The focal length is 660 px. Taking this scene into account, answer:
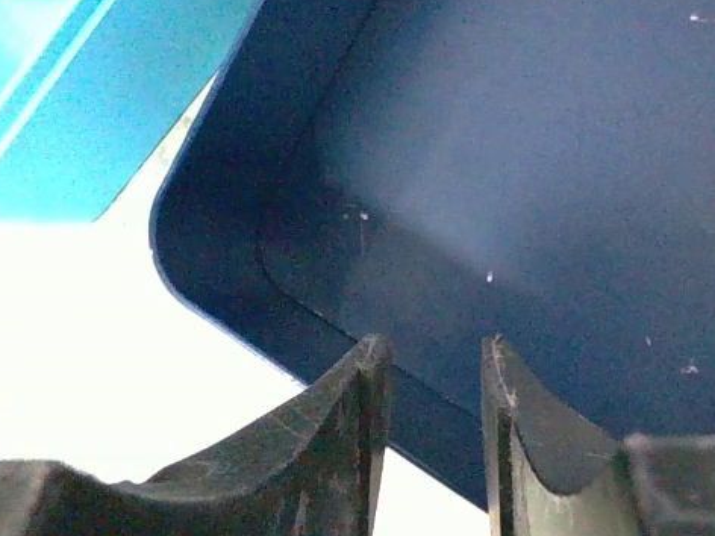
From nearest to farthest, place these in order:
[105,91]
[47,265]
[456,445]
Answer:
[456,445], [105,91], [47,265]

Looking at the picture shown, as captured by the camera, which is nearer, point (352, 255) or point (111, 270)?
point (352, 255)

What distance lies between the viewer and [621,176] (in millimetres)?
183

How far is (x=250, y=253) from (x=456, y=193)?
0.222ft

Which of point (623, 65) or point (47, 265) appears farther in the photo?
point (47, 265)

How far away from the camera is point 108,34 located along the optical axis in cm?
18.1

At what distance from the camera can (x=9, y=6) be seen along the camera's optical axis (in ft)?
0.820

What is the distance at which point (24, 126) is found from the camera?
0.186 m

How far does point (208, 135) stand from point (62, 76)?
4.5cm

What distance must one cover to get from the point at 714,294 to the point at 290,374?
0.119m

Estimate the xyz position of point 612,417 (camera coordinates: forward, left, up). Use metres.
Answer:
(0.184, -0.075, -0.044)

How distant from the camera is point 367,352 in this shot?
5.24 inches

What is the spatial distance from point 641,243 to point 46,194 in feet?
0.584

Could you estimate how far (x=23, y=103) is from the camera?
0.604ft

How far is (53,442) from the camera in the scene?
0.820 ft

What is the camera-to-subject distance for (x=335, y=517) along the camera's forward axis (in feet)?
0.298

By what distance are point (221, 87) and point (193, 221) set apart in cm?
3.7

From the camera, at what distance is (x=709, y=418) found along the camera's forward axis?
0.174m

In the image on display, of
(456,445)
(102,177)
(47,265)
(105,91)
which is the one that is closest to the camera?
(456,445)

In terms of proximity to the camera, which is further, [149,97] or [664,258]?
[149,97]

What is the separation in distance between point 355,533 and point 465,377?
0.324 ft

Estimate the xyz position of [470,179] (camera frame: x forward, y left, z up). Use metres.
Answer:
(0.198, -0.035, 0.027)

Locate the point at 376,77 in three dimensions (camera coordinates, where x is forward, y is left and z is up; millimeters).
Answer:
(207, -7, 59)
